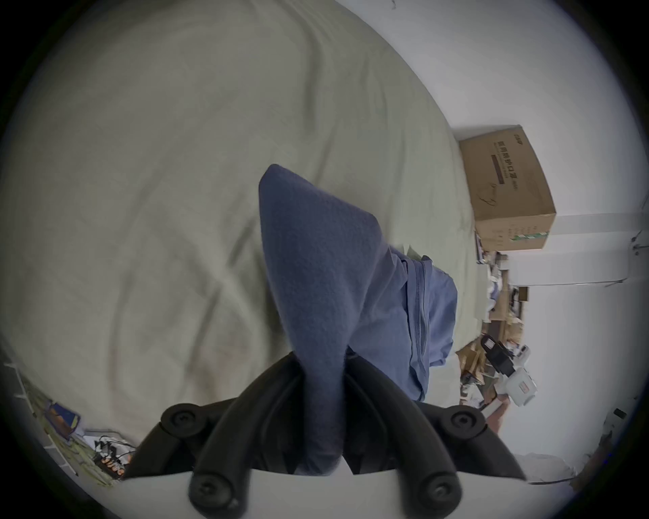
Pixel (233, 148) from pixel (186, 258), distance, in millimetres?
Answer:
~92 millimetres
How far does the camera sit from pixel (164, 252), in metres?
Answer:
Somewhere near 0.098 metres.
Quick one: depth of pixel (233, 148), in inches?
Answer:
5.0 inches or so.
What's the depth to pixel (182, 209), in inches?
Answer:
4.2 inches from the camera.
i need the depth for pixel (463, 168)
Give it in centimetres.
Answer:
Pixel (463, 168) sits about 81.1 centimetres away.
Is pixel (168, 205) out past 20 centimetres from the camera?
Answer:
No
